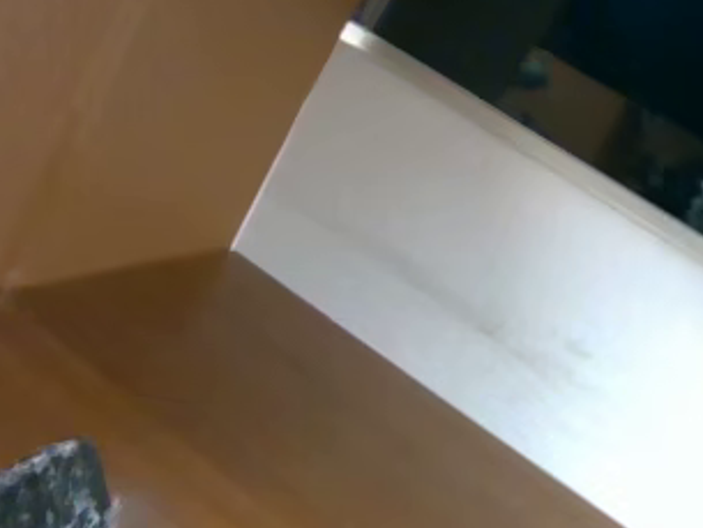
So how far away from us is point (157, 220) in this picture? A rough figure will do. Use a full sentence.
From where the picture was taken, point (157, 220) is about 96 centimeters away.

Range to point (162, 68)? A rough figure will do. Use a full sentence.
The camera sees point (162, 68) at a depth of 79 centimeters.

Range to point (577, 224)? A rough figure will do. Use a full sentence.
Point (577, 224) lies at roughly 97 centimeters from the camera.

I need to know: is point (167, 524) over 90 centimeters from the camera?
No.

